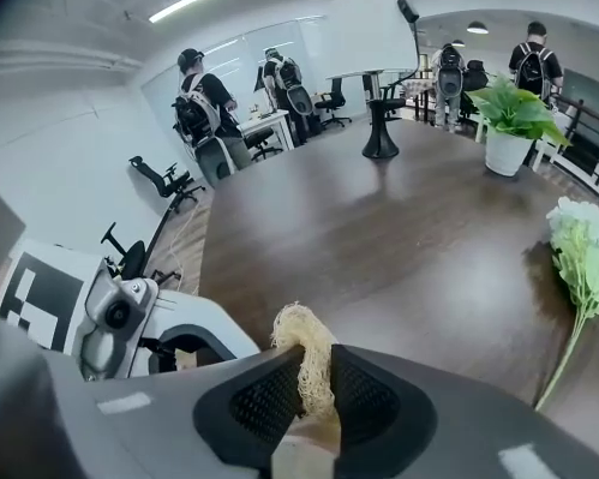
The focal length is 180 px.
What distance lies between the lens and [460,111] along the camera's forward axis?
6.527ft

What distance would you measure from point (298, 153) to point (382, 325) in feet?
1.86

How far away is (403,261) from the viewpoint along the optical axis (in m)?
0.20

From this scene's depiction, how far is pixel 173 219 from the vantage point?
2.81 m

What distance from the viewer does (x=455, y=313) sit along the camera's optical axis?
137 millimetres

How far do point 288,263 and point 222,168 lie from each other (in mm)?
1391

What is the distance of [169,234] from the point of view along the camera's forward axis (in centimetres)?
244.0

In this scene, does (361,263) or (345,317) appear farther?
(361,263)

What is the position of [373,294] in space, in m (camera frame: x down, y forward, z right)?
(0.061, 0.185, 0.083)

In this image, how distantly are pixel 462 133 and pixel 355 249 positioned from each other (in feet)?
10.83

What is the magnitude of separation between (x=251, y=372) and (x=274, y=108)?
2.36 meters

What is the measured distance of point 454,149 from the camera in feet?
1.18

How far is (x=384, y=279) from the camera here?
0.19 metres

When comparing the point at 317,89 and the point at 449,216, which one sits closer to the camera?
the point at 449,216

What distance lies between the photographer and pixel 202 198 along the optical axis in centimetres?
288.9

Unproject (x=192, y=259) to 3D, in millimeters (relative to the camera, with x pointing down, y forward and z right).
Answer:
(191, 1760, -1103)

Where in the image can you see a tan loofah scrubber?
(306, 357)
